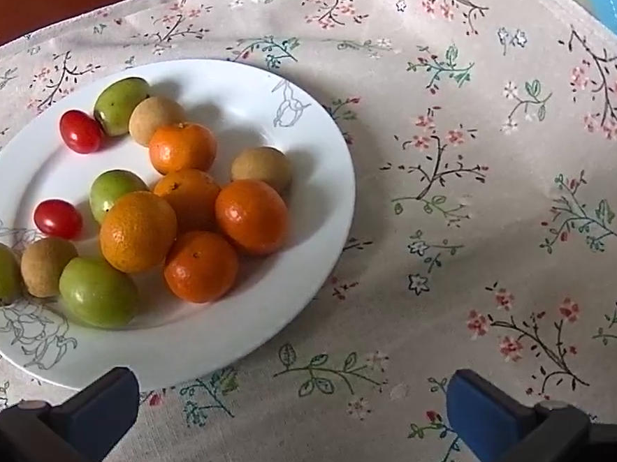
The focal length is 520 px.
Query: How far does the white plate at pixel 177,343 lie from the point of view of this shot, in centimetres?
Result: 20.5
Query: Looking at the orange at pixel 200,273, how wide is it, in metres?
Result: 0.029
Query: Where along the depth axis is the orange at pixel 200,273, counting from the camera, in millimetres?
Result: 205
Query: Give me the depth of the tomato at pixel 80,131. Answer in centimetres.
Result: 26.5
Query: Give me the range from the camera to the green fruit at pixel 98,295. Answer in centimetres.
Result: 20.1
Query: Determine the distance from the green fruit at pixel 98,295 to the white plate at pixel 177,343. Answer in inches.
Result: 1.5
